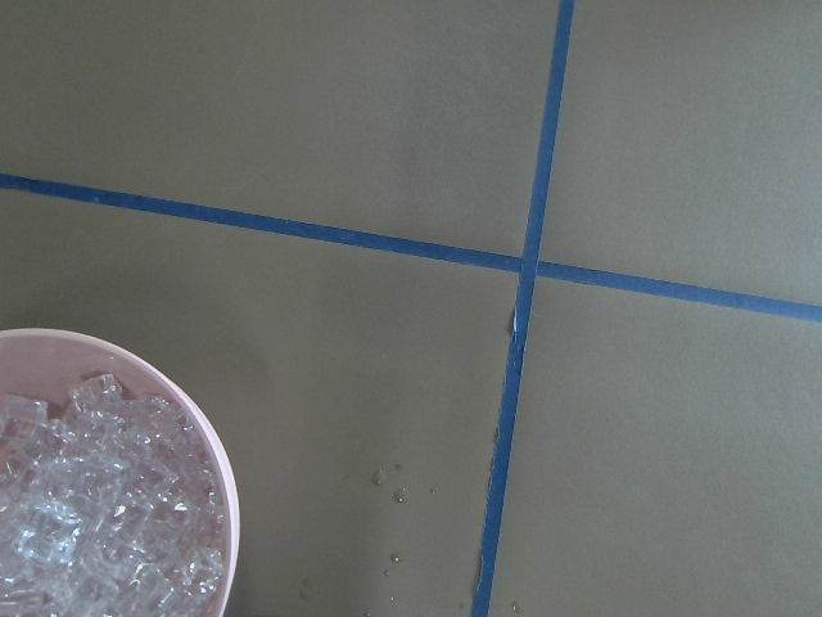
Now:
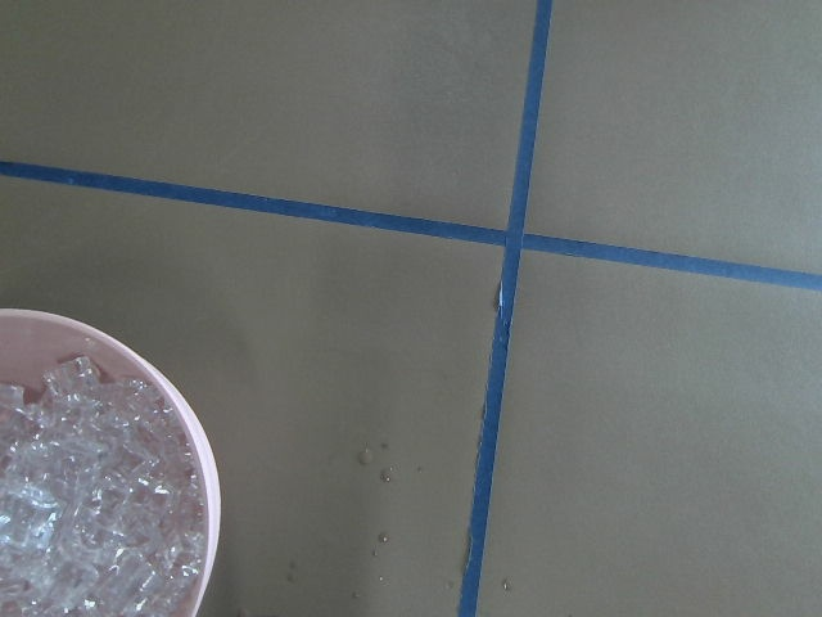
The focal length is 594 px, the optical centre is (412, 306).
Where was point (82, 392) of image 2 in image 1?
[105, 409]
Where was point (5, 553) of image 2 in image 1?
[27, 566]
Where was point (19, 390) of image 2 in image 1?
[43, 405]
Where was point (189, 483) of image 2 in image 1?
[207, 501]
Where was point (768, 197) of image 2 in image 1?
[778, 230]
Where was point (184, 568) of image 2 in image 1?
[202, 585]
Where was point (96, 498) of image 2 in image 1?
[118, 513]
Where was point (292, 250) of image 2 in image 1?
[311, 272]
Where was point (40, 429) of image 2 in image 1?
[63, 445]
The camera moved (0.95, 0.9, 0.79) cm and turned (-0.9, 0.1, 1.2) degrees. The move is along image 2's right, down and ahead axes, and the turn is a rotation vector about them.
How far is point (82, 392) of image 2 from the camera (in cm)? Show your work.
Same point in image 1: (105, 409)
Lens distortion: small
Without the rotation = (105, 409) rotated by (0.9, -0.1, -1.2) degrees = (107, 406)
Disparity in x = 107 − 82 = 25 px
Pixels from centre = 107 − 412 = -305 px
Depth = (focal length × move right − pixels from centre × move ahead) ÷ disparity = (594 × 0.95 − (-305) × 0.79) ÷ 25 = (564.3 − (-240.95)) ÷ 25 = 805.25 ÷ 25 = 32.2 cm
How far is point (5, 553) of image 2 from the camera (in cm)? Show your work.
Same point in image 1: (27, 566)
Lens distortion: small
Without the rotation = (27, 566) rotated by (0.9, -0.1, -1.2) degrees = (34, 563)
Disparity in x = 34 − 5 = 29 px
Pixels from centre = 34 − 412 = -378 px
Depth = (focal length × move right − pixels from centre × move ahead) ÷ disparity = (594 × 0.95 − (-378) × 0.79) ÷ 29 = (564.3 − (-298.62)) ÷ 29 = 862.92 ÷ 29 = 29.8 cm
